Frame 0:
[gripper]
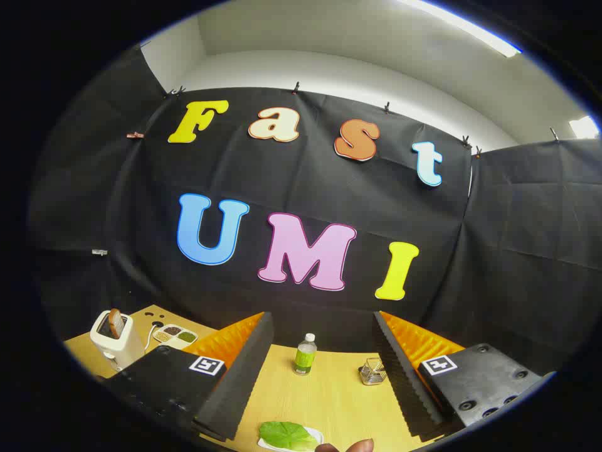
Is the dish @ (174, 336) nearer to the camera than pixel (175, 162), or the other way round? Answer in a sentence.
The dish @ (174, 336) is nearer the lens.
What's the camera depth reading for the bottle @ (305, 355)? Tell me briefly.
Estimated at 0.510 meters.
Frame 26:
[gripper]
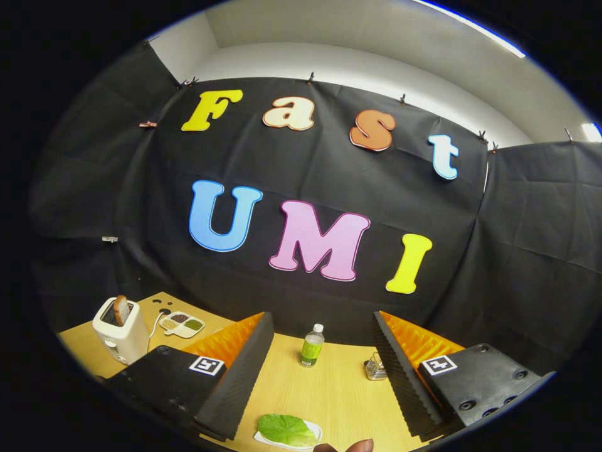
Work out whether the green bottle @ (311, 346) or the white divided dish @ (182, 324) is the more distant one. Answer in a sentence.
The white divided dish is the farther one.
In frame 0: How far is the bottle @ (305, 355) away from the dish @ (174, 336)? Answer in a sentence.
My estimate is 0.528 meters.
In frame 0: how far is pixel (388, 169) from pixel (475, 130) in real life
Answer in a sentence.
They're about 0.854 meters apart.
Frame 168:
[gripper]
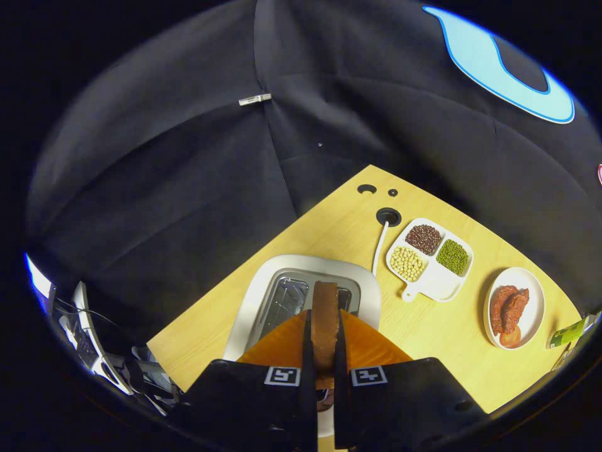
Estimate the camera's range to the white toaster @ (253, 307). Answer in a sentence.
The depth is 0.178 meters.
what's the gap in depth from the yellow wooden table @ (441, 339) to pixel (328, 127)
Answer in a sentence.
It's 0.371 meters farther away.
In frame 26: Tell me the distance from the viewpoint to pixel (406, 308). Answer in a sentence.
It's 0.755 meters away.
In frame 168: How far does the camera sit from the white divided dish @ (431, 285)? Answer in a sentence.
It's roughly 0.293 meters from the lens.
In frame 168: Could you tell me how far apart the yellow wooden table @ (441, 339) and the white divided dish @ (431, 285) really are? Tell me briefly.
Best guess: 0.115 meters.
